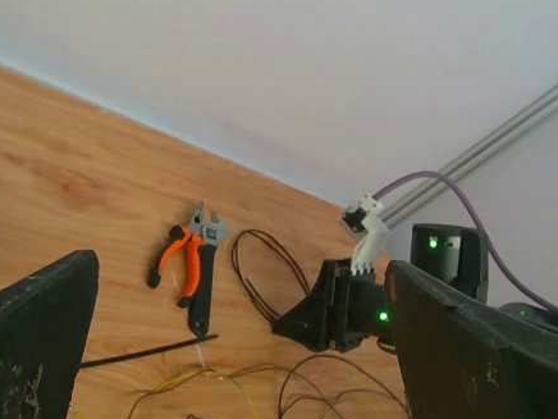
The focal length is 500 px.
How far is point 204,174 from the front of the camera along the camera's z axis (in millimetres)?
707

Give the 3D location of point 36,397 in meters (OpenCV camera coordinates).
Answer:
(-0.053, 0.041, 0.104)

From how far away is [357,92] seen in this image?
79.0cm

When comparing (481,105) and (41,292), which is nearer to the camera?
(41,292)

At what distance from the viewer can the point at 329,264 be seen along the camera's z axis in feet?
1.80

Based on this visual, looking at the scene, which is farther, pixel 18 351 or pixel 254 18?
pixel 254 18

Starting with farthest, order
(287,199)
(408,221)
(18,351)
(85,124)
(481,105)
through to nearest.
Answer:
(408,221)
(481,105)
(287,199)
(85,124)
(18,351)

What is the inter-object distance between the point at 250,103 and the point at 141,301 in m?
0.36

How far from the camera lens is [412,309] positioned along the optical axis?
4.95 inches

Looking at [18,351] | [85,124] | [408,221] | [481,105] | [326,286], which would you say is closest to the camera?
[18,351]

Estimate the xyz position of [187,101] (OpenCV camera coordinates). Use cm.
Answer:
(-12.9, -15.1, 69.5)

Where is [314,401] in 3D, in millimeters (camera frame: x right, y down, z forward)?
(40, 223, 586)

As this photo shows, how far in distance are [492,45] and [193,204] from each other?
53.2 cm

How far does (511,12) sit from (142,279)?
65.6cm

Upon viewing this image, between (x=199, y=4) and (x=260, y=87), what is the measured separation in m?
0.16

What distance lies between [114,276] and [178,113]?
303 millimetres

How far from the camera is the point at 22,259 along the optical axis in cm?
41.7

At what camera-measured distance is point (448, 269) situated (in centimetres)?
49.0

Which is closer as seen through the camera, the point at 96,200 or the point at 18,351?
the point at 18,351

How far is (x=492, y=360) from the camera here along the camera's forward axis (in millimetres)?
87

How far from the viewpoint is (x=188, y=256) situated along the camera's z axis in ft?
1.84

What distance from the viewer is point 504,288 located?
3.041ft

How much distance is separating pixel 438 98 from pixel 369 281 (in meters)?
0.44
